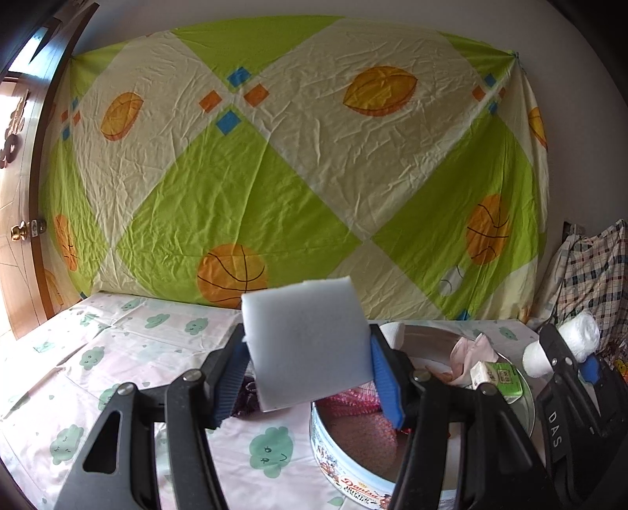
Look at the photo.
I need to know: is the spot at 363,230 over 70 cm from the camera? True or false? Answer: false
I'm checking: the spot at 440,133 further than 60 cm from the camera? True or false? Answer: false
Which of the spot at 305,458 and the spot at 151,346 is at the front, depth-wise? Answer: spot at 305,458
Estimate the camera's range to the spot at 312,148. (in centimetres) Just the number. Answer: 37.5
